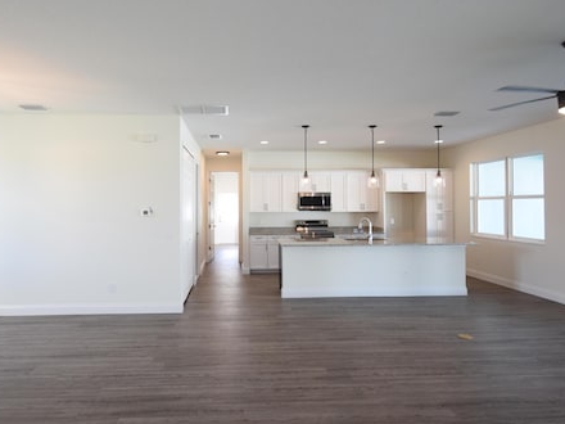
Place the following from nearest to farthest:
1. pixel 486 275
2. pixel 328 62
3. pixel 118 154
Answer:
1. pixel 328 62
2. pixel 118 154
3. pixel 486 275

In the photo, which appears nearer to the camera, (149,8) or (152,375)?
(149,8)

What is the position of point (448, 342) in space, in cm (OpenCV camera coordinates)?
(174, 136, 424)

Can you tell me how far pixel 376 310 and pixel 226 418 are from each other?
3261mm

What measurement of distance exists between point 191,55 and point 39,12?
43.4 inches

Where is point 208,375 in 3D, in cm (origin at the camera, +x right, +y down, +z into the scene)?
(-65, 140, 328)

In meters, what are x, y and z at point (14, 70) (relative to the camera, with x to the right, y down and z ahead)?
(-2.37, -1.26, 3.05)

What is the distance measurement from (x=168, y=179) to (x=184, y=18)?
9.66ft

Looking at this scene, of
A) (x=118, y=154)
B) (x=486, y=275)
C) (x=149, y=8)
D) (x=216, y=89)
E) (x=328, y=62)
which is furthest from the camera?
(x=486, y=275)

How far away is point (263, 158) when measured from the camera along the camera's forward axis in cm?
835

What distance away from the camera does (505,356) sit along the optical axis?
12.8ft

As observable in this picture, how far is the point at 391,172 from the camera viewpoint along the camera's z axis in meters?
8.05

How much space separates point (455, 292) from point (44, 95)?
6462 mm

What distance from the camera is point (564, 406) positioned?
3.02m

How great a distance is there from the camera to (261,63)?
10.3ft

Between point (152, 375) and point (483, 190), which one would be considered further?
point (483, 190)

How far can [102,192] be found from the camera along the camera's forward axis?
192 inches

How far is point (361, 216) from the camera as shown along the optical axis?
28.7 feet

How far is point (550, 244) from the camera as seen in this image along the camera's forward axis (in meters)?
6.09

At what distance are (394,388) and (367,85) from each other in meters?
2.78

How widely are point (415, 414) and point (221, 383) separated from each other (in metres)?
1.47

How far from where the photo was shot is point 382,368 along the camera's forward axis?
11.6 feet
